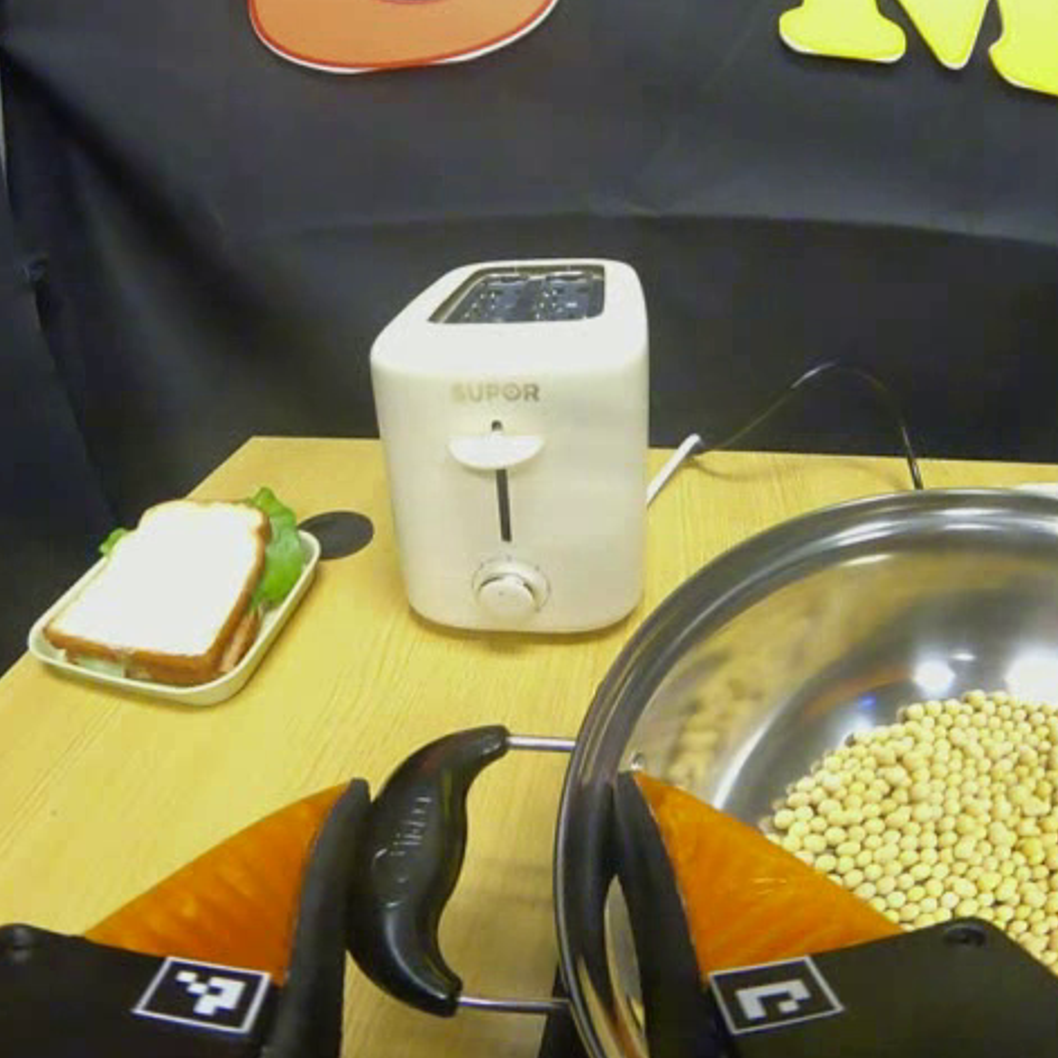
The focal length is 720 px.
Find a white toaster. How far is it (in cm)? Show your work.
Position in the image: (511, 353)
Endpoints: (382, 447), (645, 447)
Apparent span = 645 - 382 = 263 px
Physical span ≈ 10.8 cm
Depth = focal length · physical span / apparent span = 720 · 10.8 / 263 = 29.6 cm
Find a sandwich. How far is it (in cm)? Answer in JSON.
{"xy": [162, 618], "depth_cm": 30.4}
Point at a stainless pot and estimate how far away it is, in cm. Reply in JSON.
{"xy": [922, 596], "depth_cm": 21.3}
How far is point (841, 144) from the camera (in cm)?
47.6
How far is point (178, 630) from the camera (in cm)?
29.7
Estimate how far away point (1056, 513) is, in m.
0.20
